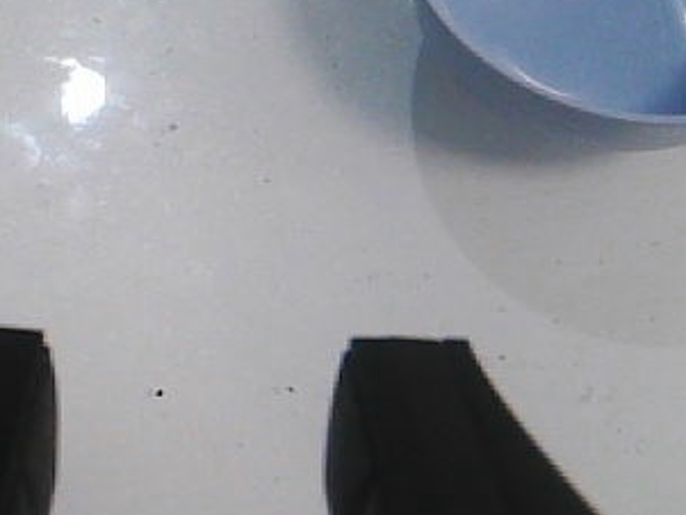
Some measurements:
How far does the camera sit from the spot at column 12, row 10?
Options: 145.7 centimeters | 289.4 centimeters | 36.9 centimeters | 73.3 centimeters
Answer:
36.9 centimeters
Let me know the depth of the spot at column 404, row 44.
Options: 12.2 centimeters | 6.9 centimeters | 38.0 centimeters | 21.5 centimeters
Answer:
38.0 centimeters
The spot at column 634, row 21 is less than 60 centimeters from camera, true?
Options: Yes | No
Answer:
Yes
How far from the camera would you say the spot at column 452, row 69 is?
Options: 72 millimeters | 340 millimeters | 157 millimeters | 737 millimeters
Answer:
340 millimeters
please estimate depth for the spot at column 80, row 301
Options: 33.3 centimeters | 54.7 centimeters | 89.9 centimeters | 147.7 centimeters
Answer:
33.3 centimeters
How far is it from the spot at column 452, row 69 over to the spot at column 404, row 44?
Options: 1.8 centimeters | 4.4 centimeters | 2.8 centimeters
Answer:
4.4 centimeters
